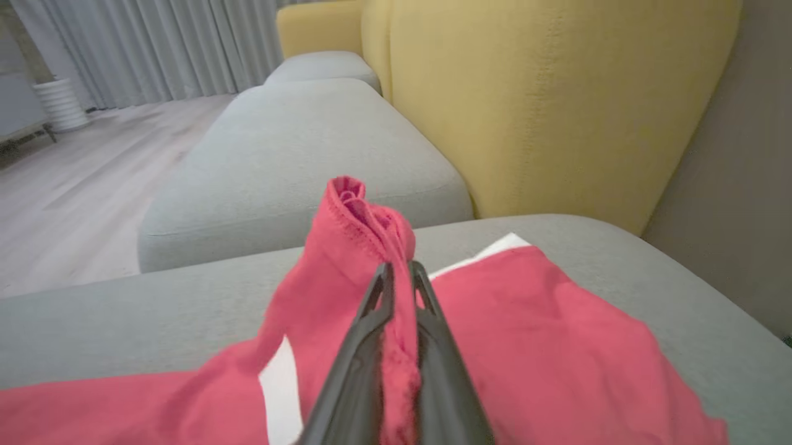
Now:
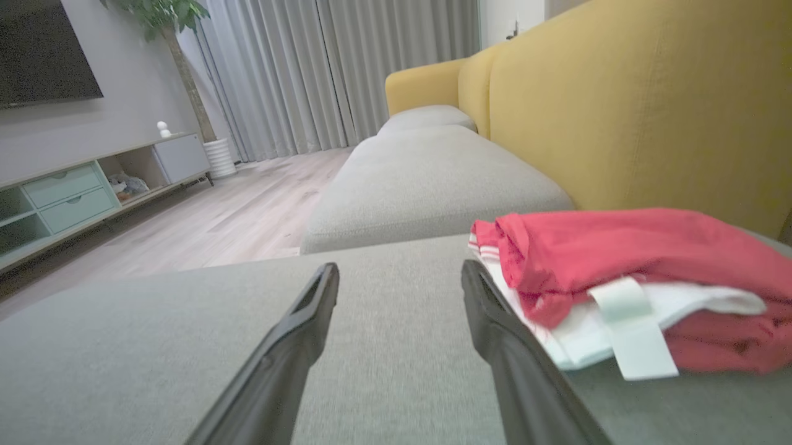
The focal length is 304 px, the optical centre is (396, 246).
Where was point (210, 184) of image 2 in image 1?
[52, 140]
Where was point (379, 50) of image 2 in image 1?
out of view
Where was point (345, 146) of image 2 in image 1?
[234, 92]
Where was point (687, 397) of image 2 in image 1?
out of view
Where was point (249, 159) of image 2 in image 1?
[107, 106]
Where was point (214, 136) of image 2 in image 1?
[50, 75]
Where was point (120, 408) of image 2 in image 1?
out of view
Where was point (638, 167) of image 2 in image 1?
[529, 156]
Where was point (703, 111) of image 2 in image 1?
[597, 98]
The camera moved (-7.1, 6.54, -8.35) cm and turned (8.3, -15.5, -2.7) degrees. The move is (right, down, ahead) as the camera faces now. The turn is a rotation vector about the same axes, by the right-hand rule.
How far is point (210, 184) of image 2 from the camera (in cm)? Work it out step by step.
Same point in image 1: (52, 140)
Lens distortion: too large to triangulate
Depth ≈ 287.7 cm
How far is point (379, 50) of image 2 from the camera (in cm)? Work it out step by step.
Same point in image 1: out of view, so can't triangulate
Depth ≈ 318.5 cm
